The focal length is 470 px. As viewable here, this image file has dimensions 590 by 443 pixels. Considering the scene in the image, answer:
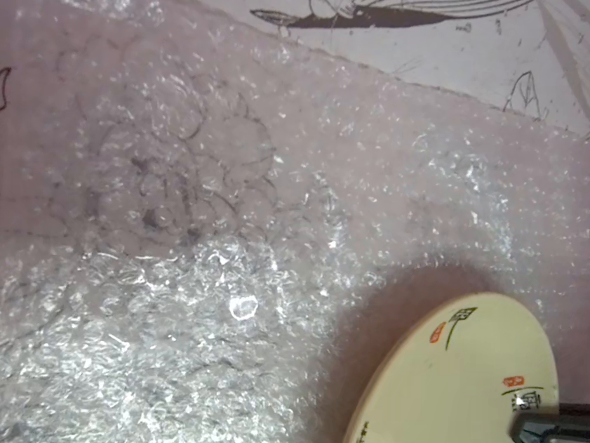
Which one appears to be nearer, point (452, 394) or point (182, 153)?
point (182, 153)

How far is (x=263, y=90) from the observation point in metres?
0.177

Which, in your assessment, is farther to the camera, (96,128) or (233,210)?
(233,210)

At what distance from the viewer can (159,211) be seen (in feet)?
0.510

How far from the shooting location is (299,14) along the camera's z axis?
0.184 m

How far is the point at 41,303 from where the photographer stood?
0.440 feet

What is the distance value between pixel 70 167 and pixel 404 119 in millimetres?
139

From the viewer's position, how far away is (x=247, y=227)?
0.175m

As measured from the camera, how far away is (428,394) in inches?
9.14

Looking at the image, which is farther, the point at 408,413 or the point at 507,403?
the point at 507,403

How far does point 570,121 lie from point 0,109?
273 mm

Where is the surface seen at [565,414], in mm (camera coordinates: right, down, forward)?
(137, 96, 269)

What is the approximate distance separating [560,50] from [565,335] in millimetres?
143

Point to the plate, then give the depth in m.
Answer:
(440, 442), 0.240 m

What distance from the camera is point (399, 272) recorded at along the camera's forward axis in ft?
0.724

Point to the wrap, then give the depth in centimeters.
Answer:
(170,369), 16.0 centimeters

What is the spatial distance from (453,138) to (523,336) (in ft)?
0.325

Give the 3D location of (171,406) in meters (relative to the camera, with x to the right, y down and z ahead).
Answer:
(-0.045, 0.063, 0.161)

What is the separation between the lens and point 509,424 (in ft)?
0.875
